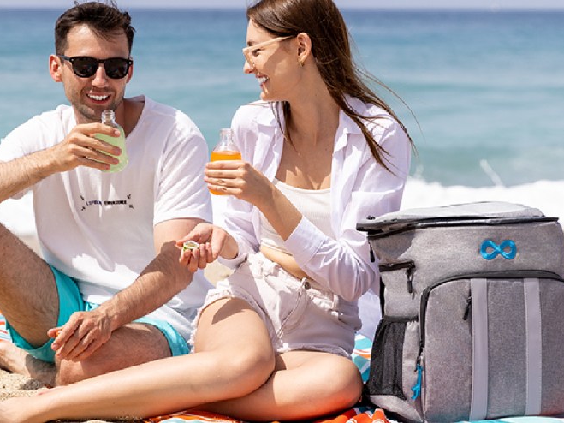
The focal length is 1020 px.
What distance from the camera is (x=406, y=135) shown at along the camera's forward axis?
12.7 feet

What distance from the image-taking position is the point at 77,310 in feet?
13.6

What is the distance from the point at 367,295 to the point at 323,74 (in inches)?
35.6

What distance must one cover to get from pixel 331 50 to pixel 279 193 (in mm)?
681

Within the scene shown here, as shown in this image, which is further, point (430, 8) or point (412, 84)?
point (430, 8)

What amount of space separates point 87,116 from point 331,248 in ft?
3.88

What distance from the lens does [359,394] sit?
3.67 meters

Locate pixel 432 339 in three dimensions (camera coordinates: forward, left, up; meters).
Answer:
(3.40, -0.50, -0.43)

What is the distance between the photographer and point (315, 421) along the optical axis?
3619 millimetres

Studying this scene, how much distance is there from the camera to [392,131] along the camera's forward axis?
3.84 meters

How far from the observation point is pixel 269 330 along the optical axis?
3.86m

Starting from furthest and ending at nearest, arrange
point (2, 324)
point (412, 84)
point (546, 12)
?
1. point (546, 12)
2. point (412, 84)
3. point (2, 324)

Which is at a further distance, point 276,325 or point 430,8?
point 430,8

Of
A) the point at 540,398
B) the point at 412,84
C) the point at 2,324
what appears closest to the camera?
the point at 540,398

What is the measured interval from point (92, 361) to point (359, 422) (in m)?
1.02

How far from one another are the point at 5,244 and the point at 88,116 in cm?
63

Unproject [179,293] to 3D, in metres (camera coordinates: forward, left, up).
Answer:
(4.13, 0.42, -0.33)

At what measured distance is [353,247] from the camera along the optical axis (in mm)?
3751

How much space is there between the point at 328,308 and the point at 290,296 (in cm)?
15

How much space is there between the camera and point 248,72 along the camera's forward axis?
3971mm

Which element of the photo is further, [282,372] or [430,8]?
[430,8]

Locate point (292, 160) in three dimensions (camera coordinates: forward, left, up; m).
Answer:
(4.03, -0.04, 0.20)

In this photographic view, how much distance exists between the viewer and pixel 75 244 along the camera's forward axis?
4.20 metres
